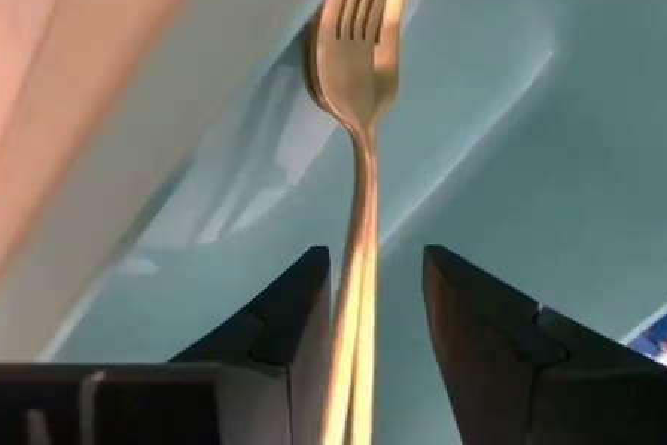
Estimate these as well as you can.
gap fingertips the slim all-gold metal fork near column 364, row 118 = 3.3 centimeters
